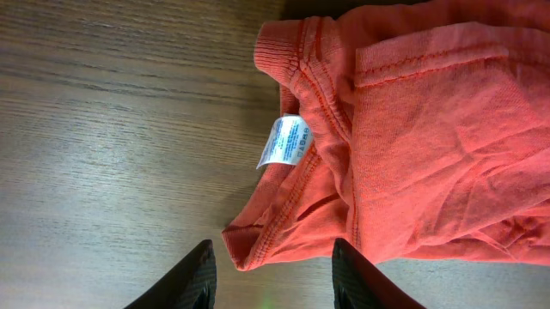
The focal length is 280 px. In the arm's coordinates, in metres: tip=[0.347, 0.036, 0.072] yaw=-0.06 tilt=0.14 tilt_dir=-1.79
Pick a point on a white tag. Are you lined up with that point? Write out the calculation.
White tag: at (290, 136)
Where the gripper would land: (277, 142)
Offset right in the image ≈ 0.008 m
Offset up in the image ≈ 0.004 m
Image right, in the arm's axes = (cos(yaw), sin(yaw)) = (cos(-0.06), sin(-0.06)) = (0.998, -0.060)
Image up, in the arm's axes = (-sin(yaw), cos(yaw)) = (0.060, 0.998)
Move = offset right * image right + offset up * image up = 0.008 * (0.998, -0.060) + 0.004 * (0.060, 0.998) = (0.008, 0.004) m
Target = tip + move = (0.347, 0.036) + (0.008, 0.004) = (0.355, 0.040) m
Distance to move = sqrt(0.008^2 + 0.004^2) = 0.009 m
Lined up (within 0.02 m)? 0.009 < 0.02, so yes
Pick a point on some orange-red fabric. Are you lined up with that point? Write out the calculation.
Orange-red fabric: at (415, 81)
Where the gripper would land: (277, 142)
Offset right in the image ≈ 0.052 m
Offset up in the image ≈ 0.045 m
Image right, in the arm's axes = (cos(yaw), sin(yaw)) = (cos(-0.06), sin(-0.06)) = (0.998, -0.060)
Image up, in the arm's axes = (-sin(yaw), cos(yaw)) = (0.060, 0.998)
Move = offset right * image right + offset up * image up = 0.052 * (0.998, -0.060) + 0.045 * (0.060, 0.998) = (0.055, 0.042) m
Target = tip + move = (0.347, 0.036) + (0.055, 0.042) = (0.402, 0.078) m
Distance to move = sqrt(0.055^2 + 0.042^2) = 0.069 m
Lined up (within 0.02 m)? 0.069 >= 0.02, so no
